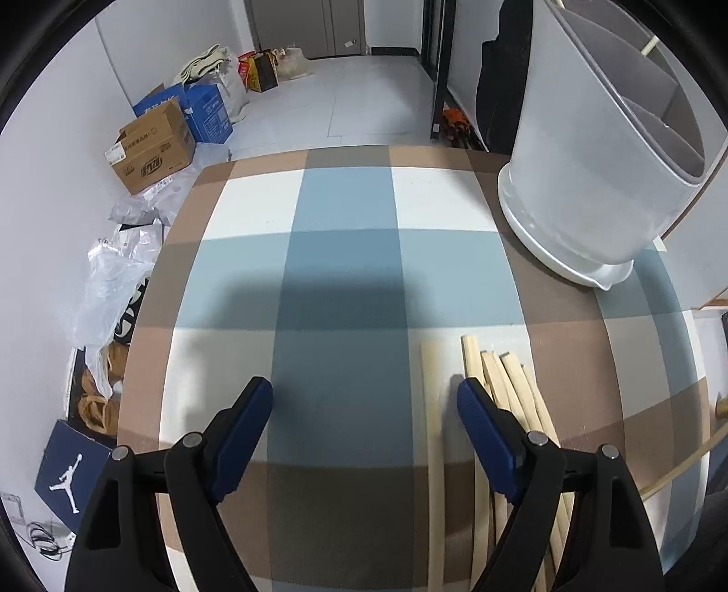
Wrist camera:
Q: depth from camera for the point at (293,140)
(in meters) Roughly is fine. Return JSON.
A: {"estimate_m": 0.89}
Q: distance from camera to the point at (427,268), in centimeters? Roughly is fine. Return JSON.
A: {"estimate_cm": 15}
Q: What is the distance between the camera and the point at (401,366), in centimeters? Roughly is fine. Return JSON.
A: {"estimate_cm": 12}
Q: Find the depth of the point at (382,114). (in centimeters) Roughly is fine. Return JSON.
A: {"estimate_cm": 95}
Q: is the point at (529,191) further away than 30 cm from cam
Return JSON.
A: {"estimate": false}
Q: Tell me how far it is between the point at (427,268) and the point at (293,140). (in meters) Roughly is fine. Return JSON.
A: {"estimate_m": 1.01}
